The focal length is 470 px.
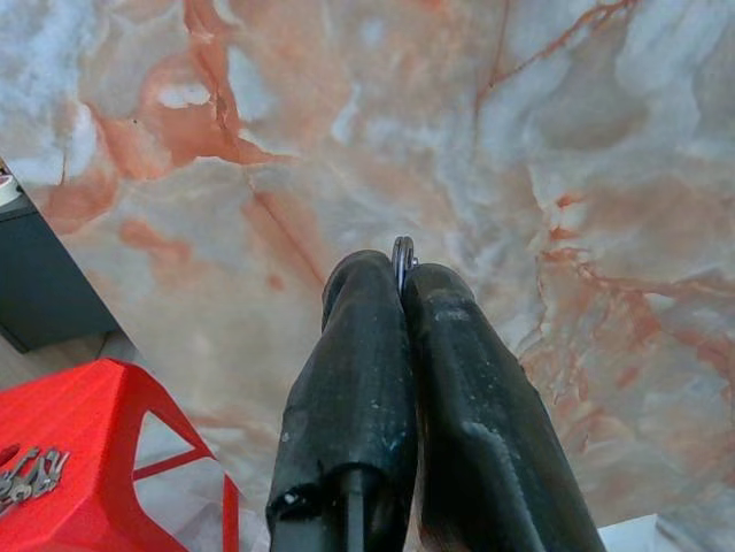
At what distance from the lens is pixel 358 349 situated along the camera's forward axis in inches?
2.44

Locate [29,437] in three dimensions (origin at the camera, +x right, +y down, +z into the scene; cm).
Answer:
(-42.6, 22.2, 59.4)

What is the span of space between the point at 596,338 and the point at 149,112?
0.34m

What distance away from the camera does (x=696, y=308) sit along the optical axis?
34.7 cm

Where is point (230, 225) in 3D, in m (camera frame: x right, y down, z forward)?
(-0.076, -0.022, 0.267)

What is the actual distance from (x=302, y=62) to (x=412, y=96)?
5.8cm

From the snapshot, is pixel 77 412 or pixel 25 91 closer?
pixel 25 91

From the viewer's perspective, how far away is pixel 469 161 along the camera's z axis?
0.857 ft

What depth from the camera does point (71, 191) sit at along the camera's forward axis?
246mm

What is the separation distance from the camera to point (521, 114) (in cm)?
24.9

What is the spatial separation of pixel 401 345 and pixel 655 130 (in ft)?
0.89

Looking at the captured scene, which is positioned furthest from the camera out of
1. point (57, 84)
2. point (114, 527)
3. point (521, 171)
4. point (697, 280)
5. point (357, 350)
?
point (114, 527)

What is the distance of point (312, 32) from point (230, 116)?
0.06 metres

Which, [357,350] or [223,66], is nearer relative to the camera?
[357,350]

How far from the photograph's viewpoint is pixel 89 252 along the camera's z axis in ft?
0.87

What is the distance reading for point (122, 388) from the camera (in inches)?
24.80

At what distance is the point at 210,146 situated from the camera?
0.24 metres

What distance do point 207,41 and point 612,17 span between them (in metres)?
0.20

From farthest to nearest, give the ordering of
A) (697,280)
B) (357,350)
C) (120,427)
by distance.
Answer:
(120,427) → (697,280) → (357,350)

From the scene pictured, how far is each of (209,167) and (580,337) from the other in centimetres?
28.8

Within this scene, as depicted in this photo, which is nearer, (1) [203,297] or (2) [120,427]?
(1) [203,297]

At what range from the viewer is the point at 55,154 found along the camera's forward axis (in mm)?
235

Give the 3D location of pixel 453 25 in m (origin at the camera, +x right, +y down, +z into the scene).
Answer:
(0.044, -0.115, 0.223)
